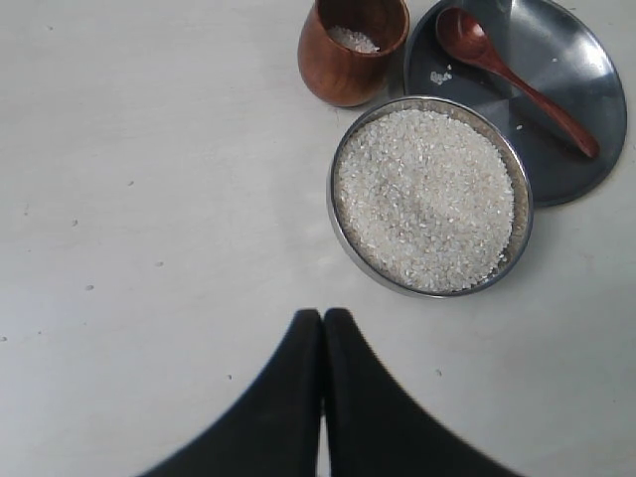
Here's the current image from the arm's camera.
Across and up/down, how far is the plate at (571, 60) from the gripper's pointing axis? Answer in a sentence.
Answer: The alignment correction needed for the plate at (571, 60) in the tool frame is 0.227 m right and 0.048 m up.
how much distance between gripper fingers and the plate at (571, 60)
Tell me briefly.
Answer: About 0.431 m from the plate.
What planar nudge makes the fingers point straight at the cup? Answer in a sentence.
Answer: The offset is 0.013 m right and 0.045 m up.
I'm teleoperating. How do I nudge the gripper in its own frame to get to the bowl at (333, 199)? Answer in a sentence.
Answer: In gripper coordinates, the offset from the fingertips to the bowl at (333, 199) is 0.009 m right, 0.025 m down and 0.187 m forward.
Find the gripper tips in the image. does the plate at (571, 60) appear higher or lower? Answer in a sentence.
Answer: In the image, the plate at (571, 60) appears higher than the gripper tips.
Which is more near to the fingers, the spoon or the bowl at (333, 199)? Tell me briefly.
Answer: The bowl.
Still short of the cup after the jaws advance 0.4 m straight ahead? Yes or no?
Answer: No
